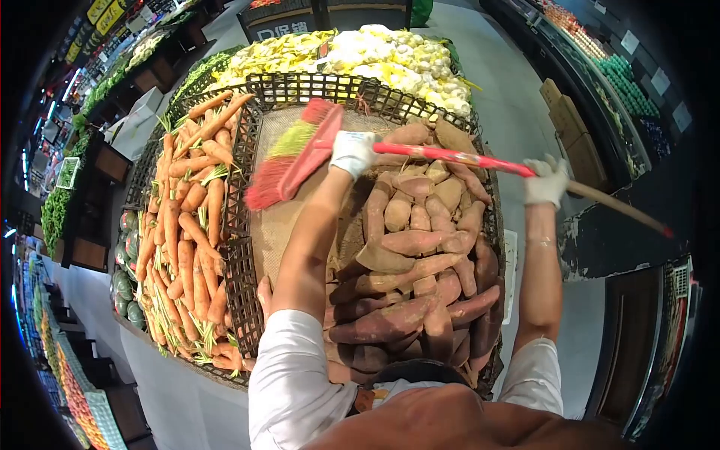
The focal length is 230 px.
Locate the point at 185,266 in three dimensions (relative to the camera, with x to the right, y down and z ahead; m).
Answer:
(-0.374, 0.076, 0.398)

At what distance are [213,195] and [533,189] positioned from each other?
62.4 cm

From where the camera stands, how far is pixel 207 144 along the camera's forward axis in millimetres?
437

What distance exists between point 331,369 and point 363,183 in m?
0.445

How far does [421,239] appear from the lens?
43.9cm

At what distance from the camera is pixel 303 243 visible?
1.063 feet

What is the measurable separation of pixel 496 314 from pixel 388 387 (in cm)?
30.1

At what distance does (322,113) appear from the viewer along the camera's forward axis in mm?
532

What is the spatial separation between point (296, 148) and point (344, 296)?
34.1 centimetres

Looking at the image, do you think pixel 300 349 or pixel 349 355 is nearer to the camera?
pixel 300 349

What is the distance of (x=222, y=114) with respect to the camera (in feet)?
1.428

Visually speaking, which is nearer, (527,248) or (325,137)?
(527,248)

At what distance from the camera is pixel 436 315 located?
1.264 feet

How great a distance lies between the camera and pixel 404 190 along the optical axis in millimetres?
502

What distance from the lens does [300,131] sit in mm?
511

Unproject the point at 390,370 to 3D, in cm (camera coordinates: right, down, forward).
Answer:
(5.0, 20.1, 28.5)

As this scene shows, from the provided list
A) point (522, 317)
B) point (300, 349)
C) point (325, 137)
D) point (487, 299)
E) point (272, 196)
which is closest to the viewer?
point (300, 349)

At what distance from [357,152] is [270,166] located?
8.32 inches

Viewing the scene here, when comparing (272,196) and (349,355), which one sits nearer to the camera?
(349,355)

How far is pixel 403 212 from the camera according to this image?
50.2 centimetres

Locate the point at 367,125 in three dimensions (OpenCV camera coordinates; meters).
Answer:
(0.033, -0.306, 0.615)

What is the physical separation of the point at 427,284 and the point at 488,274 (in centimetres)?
18.7

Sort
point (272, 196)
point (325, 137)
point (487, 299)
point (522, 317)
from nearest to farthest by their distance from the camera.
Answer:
1. point (522, 317)
2. point (487, 299)
3. point (272, 196)
4. point (325, 137)
